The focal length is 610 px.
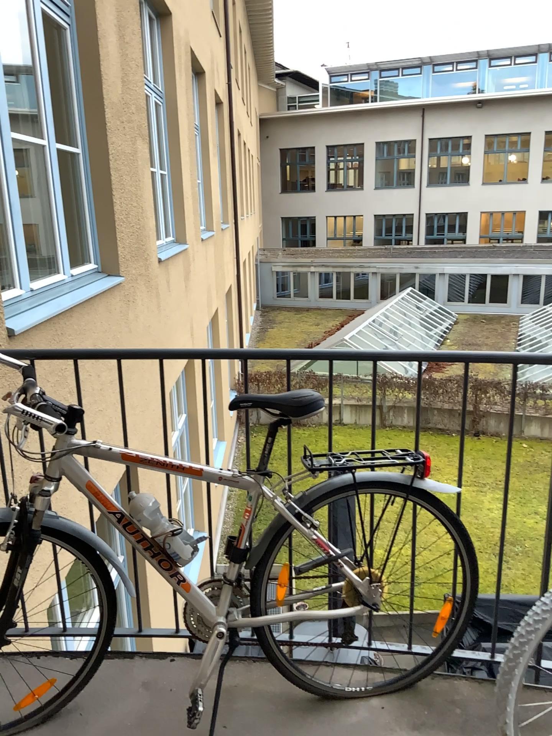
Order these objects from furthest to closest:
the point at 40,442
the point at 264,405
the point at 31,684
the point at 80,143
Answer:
1. the point at 80,143
2. the point at 40,442
3. the point at 31,684
4. the point at 264,405

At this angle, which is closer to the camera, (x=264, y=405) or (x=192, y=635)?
(x=264, y=405)

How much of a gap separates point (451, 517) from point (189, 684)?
94 cm

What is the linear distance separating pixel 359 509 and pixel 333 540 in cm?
12

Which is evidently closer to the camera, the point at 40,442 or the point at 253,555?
the point at 253,555

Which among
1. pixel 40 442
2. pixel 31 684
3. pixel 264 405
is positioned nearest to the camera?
pixel 264 405

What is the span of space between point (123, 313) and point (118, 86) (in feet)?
4.91

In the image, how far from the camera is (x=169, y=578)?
1709 mm

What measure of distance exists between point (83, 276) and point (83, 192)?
1.94ft

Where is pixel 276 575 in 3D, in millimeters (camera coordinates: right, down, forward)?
(3, 618, 1755)

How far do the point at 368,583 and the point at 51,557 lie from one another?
1672 millimetres

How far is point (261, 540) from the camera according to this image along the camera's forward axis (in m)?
1.73

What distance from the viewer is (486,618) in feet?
6.13

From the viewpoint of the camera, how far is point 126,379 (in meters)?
4.24

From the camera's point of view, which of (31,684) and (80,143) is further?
(80,143)

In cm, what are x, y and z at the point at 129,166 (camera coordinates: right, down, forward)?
(-102, -136, 429)

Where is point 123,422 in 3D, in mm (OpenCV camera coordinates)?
(-902, 374, 3648)

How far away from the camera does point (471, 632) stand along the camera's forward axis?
1.89m

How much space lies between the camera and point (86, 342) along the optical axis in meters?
3.60

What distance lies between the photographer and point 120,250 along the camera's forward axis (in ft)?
13.6

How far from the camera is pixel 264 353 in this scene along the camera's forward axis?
171cm

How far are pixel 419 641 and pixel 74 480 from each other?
1.20 m

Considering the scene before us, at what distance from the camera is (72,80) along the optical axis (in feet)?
12.3
